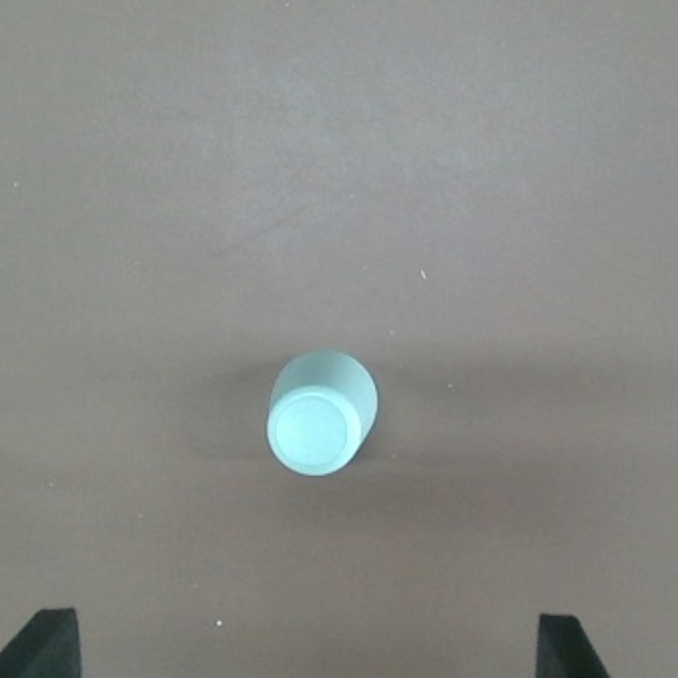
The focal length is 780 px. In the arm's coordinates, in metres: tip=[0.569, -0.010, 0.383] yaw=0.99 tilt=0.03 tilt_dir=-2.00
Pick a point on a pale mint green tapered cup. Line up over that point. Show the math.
Pale mint green tapered cup: at (319, 414)
Going straight down, the gripper lands at: (363, 370)
Error right in the picture ≈ -0.025 m
Error up in the picture ≈ -0.015 m
Picture right, in the arm's axes = (cos(yaw), sin(yaw)) = (cos(0.99), sin(0.99)) = (0.549, 0.836)
Picture up, in the arm's axes = (-sin(yaw), cos(yaw)) = (-0.836, 0.549)
Move = error right × picture right + error up × picture up = -0.025 × (0.549, 0.836) + (-0.015) × (-0.836, 0.549) = (-0.001, -0.029) m
Goal = tip + move = (0.569, -0.010) + (-0.001, -0.029) = (0.568, -0.039) m
Length of the move = √((-0.001)² + (-0.029)²) = 0.029 m
Already lined up (within 0.02 m)? 0.029 ≥ 0.02, so no
